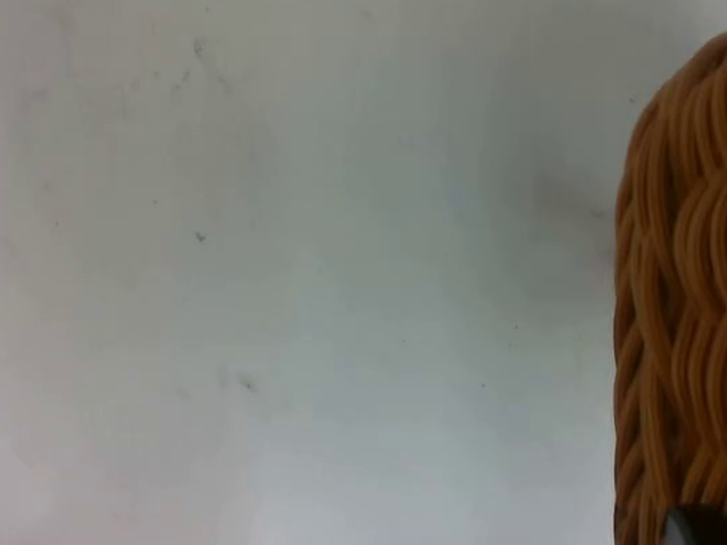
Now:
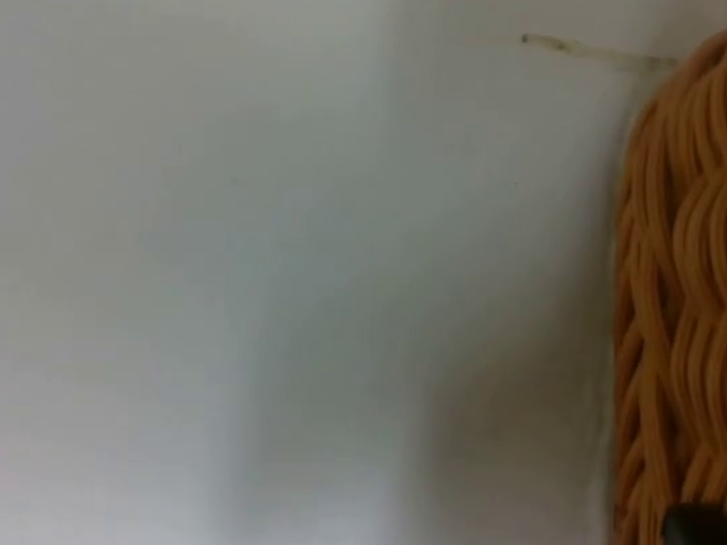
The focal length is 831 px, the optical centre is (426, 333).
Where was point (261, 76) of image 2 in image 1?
out of view
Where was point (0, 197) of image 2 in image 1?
out of view
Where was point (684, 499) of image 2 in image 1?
on the gripper
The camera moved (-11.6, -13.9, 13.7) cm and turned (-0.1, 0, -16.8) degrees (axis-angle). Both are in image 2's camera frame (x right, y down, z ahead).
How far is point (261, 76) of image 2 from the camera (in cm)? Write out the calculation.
In image 1: out of view, so can't triangulate
Depth by eye ≈ 12.8 cm
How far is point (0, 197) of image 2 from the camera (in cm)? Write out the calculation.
In image 1: out of view, so can't triangulate
Depth by eye ≈ 11.5 cm
